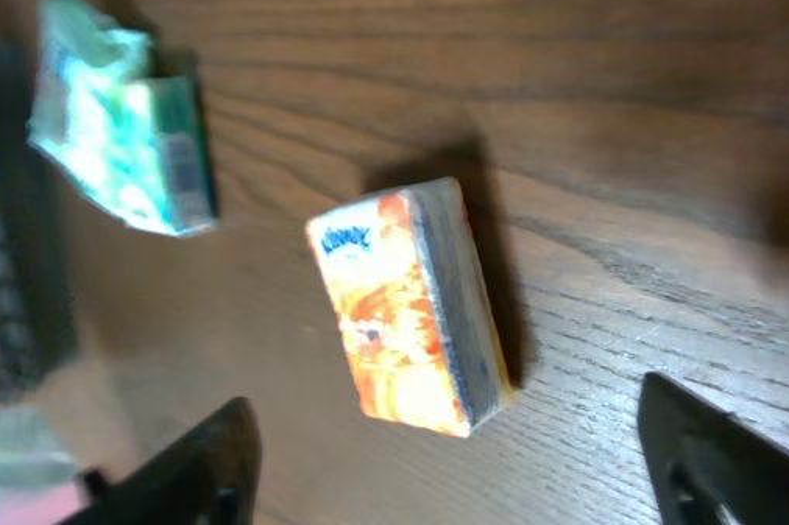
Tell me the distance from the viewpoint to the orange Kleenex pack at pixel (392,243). 14.3 cm
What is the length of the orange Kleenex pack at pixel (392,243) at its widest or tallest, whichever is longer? 7.3 cm
